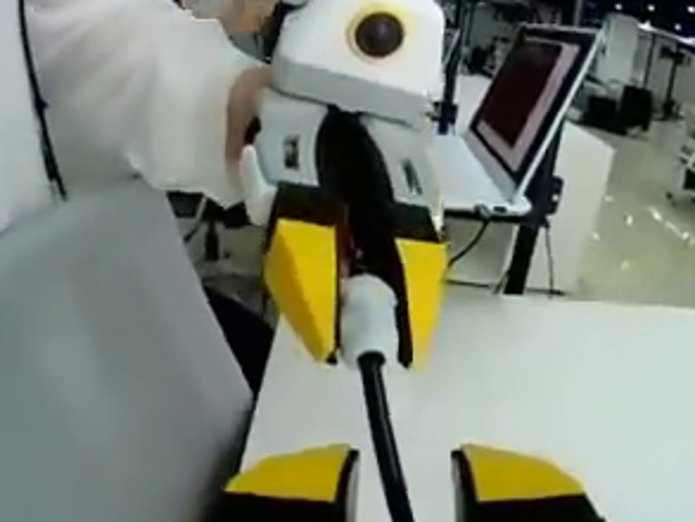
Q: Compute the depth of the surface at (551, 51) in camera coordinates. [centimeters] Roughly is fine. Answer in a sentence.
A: The z-distance from the camera to the surface at (551, 51) is 61 cm.
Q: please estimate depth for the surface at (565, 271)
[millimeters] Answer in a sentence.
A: Looking through the camera, the surface at (565, 271) is about 2199 mm away.
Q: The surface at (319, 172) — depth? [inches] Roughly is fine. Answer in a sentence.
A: The range from the camera to the surface at (319, 172) is 8 in.
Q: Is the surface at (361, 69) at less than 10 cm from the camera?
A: No
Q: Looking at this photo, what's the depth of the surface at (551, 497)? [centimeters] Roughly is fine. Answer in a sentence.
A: The depth of the surface at (551, 497) is 8 cm.
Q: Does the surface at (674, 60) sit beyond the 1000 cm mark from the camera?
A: No
